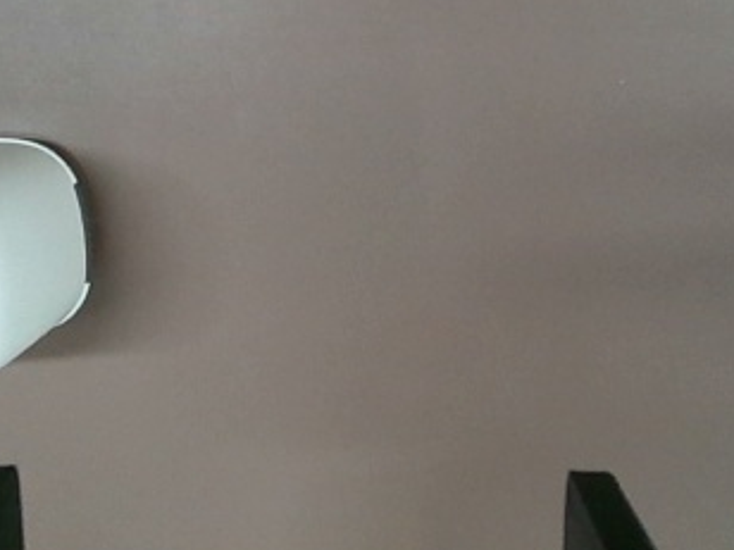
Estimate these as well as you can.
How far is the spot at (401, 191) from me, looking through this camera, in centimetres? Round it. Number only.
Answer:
63
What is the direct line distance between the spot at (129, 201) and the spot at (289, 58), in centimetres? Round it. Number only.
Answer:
15
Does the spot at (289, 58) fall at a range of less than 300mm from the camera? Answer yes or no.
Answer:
No.
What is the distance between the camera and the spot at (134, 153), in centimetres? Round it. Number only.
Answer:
63
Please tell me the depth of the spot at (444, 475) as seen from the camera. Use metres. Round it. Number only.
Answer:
0.68
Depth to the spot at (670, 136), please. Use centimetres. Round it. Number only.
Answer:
61
